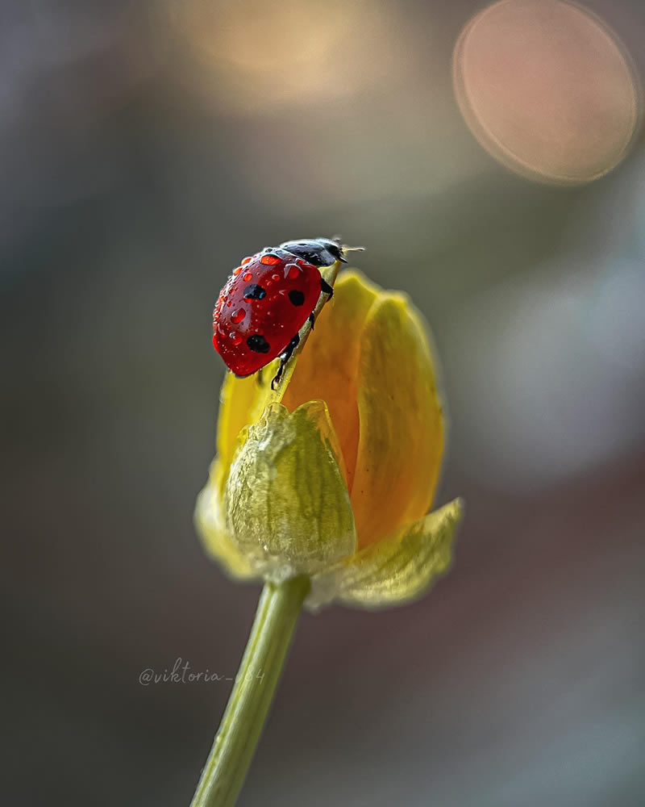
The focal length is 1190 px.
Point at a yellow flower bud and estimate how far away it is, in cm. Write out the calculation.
Position in the image: (336, 460)
Edge pixels: (307, 603), (377, 288)
Size in the image = √((377 − 307)² + (603 − 288)²) = 323 px
Physical size ≈ 1.4 cm
Depth = focal length × physical size ÷ size in the image = 1190 × 1.4 ÷ 323 = 5.2 cm
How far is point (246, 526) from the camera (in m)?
0.049
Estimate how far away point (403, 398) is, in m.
0.050
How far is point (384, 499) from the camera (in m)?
0.050
